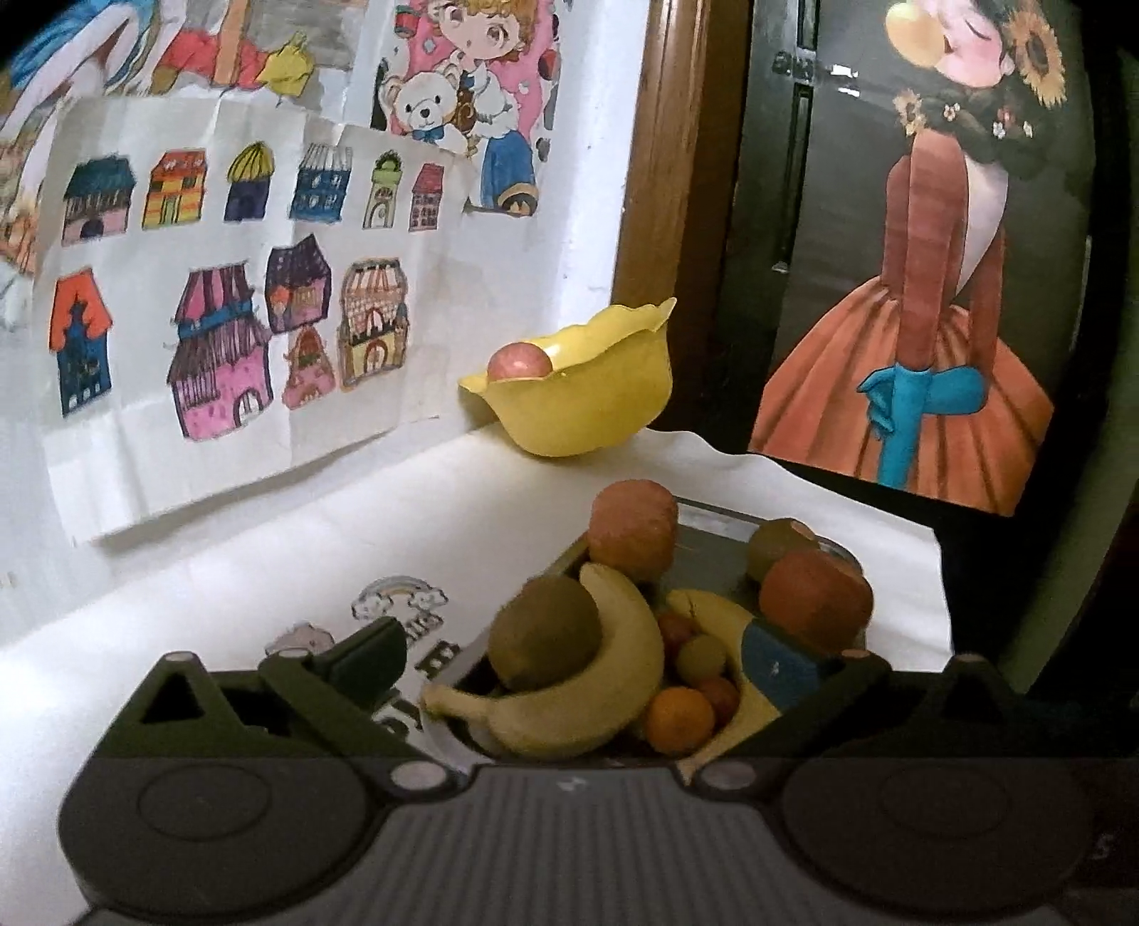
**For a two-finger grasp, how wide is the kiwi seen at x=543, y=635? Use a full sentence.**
A gripper closing on the kiwi seen at x=543, y=635 needs an opening of about 0.056 metres.

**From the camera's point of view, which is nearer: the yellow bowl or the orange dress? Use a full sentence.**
Looking at the yellow bowl and the orange dress, what sits nearer the lens is the yellow bowl.

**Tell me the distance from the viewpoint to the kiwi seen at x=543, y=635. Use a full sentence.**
The kiwi seen at x=543, y=635 has a depth from the camera of 0.227 metres.

